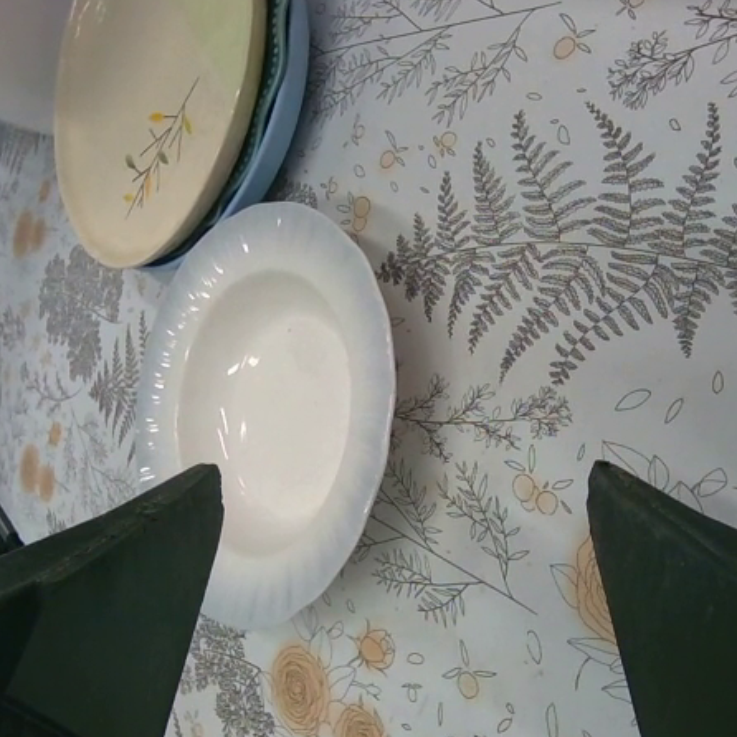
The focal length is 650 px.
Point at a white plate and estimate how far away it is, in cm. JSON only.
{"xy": [268, 370], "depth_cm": 32.4}
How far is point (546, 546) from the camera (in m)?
0.223
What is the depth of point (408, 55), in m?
0.285
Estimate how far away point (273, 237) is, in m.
0.282
